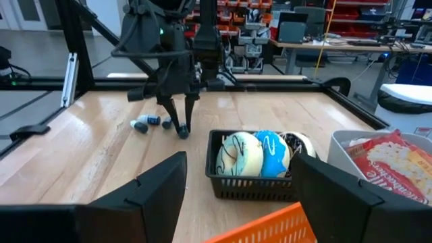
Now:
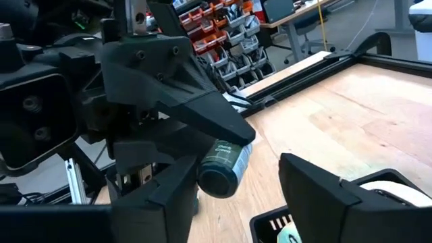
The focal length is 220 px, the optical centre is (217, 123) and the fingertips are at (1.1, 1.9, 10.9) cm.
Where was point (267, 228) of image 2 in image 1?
[220, 139]
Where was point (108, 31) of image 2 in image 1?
out of view
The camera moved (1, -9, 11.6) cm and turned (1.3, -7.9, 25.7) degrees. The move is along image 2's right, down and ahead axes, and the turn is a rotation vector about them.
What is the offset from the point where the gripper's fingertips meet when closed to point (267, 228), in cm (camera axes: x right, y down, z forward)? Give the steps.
In image 1: (220, 139)
Lens distortion: small
Corrected for the turn = (220, 139) rotated by (-1.3, 7.9, -25.7) degrees = (258, 134)
Shift in y = 134 - 228 = -94 px
Pixels from centre = 134 - 123 = 11 px
Depth = (focal length * move down - pixels from centre * move ahead) / shift = (220 * (-9) - 11 * 11.6) / (-94) = (-1980 - 127.6) / (-94) = -2107.6 / (-94) = 22.4 cm
Right of the camera = (x - centre x) * depth / focal length = (267 - 217) * 22.4 / 220 = 5.1 cm
Down from the camera = (y - centre y) * depth / focal length = (228 - 123) * 22.4 / 220 = 10.7 cm
Offset = (right, down, depth) - fingertips = (5.1, 10.7, 22.4) - (1.1, 1.9, 10.9) = (4.0, 8.8, 11.5) cm
Between the fingers? no
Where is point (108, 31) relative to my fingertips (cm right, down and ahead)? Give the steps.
In image 1: out of view, so can't triangulate
Depth by eye: about 11.0 cm
Right of the camera = (x - centre x) * depth / focal length = (108 - 217) * 11.0 / 220 = -5.5 cm
Down from the camera = (y - centre y) * depth / focal length = (31 - 123) * 11.0 / 220 = -4.6 cm
Offset = (right, down, depth) - fingertips = (-5.5, -4.6, 11.0) - (1.1, 1.9, 10.9) = (-6.6, -6.5, 0.1) cm
Between the fingers? no
